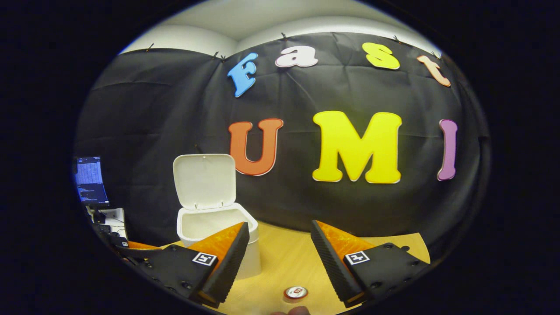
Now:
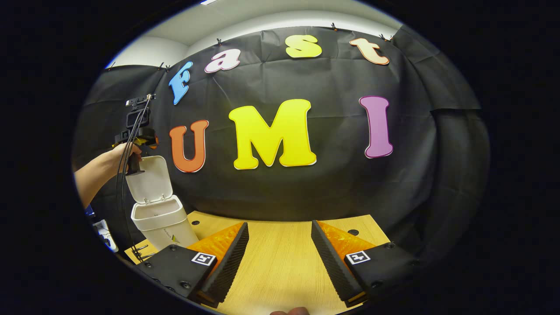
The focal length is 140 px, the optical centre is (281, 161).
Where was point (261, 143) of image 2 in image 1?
[350, 155]
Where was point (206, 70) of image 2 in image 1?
[277, 63]
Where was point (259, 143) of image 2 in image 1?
[347, 154]
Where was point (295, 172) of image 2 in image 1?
[378, 190]
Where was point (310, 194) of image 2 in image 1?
[383, 213]
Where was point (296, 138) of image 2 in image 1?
[386, 155]
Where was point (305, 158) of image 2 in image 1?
[390, 176]
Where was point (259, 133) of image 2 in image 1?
[348, 144]
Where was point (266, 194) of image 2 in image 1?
[341, 210]
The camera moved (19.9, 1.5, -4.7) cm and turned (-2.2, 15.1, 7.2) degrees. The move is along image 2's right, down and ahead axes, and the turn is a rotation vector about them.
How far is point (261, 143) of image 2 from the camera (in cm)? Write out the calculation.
Match in image 1: (350, 155)
Lens distortion: too large to triangulate
Estimated depth ≈ 56.4 cm
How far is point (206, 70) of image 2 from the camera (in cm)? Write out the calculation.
Match in image 1: (277, 63)
Lens distortion: too large to triangulate
Estimated depth ≈ 55.7 cm
